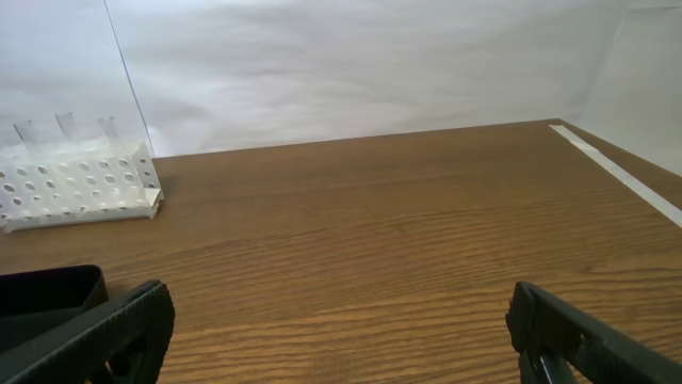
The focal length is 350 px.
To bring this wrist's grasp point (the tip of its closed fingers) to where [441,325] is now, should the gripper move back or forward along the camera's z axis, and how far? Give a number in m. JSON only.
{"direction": "forward", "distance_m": 0.195}

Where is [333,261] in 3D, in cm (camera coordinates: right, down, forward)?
(-0.9, 6.9, 36.5)

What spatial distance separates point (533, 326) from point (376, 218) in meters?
0.347

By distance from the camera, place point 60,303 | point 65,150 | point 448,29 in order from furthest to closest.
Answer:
point 448,29, point 65,150, point 60,303

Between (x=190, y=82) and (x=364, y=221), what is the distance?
1.193 ft

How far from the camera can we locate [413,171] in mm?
531

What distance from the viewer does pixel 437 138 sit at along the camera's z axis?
0.635 metres

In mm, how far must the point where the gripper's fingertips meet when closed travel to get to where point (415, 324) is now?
221

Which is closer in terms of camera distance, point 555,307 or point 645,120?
point 555,307

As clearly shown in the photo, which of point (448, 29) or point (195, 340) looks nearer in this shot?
point (195, 340)

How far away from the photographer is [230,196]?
48.4 cm

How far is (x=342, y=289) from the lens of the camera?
13.04 inches

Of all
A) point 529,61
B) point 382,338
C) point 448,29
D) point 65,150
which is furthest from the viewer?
point 529,61

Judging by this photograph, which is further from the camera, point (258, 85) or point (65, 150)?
point (258, 85)

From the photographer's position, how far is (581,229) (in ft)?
1.298

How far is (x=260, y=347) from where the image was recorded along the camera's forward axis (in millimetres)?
281

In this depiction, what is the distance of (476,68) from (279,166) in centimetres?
38.6

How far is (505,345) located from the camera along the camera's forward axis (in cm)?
27.5

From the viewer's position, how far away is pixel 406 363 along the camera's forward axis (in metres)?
0.264

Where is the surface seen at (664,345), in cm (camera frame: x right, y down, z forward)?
(25.3, 11.7, 27.1)

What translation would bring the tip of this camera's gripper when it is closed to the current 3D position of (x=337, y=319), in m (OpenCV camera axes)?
(-0.004, 0.079, 0.205)

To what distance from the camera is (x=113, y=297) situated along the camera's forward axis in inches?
12.99

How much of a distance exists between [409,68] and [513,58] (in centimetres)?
19.0

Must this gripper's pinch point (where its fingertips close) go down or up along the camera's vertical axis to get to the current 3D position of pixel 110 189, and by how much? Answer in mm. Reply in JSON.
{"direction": "up", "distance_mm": 37}

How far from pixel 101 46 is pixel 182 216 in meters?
0.290

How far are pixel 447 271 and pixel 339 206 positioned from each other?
0.539 feet

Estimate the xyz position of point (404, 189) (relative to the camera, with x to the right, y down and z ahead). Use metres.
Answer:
(0.088, -0.009, 0.486)
